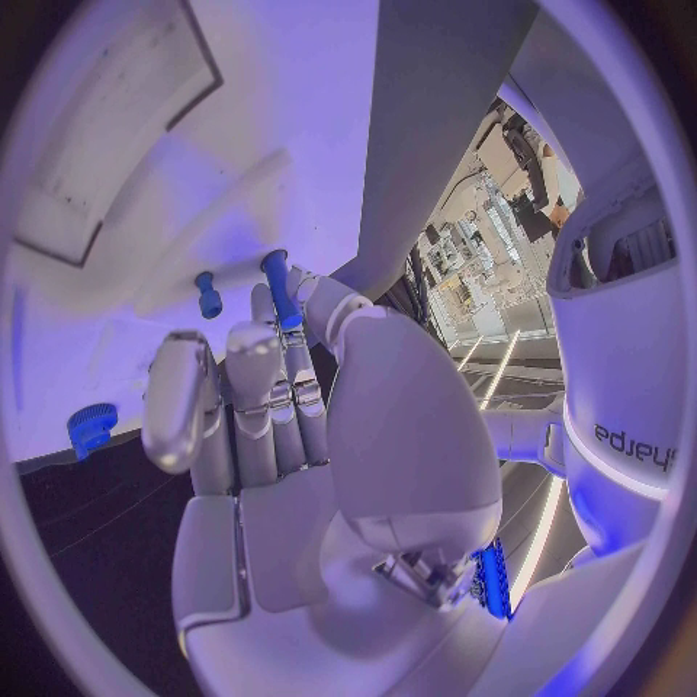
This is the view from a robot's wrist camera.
Question: Guess how far the point at (341, 204) is from the lens. Measure in m. Just the number.
Answer: 0.136

Question: Guess how far the point at (312, 192) is from the lens. Measure in m. Just the number.
Answer: 0.108

Question: Guess how far the point at (267, 151) is from the lens. Measure in m. Just the number.
Answer: 0.068

Question: Guess how far the point at (484, 224) is from the lens. Measure in m. Just the number.
Answer: 1.900

Question: Guess how far the point at (340, 128) is from the lens. Measure in m. Just the number.
Answer: 0.078

Question: Guess how far the point at (202, 302) is from the lens. Measure in m. Just the number.
Answer: 0.091

Question: From where this photo was taken, how far away is the point at (206, 228) (m)? Just the number.
Answer: 0.077

Question: Not the pixel distance, the real one: how far is the point at (267, 151) from the point at (312, 192) (m)? Just the number.
Answer: 0.044

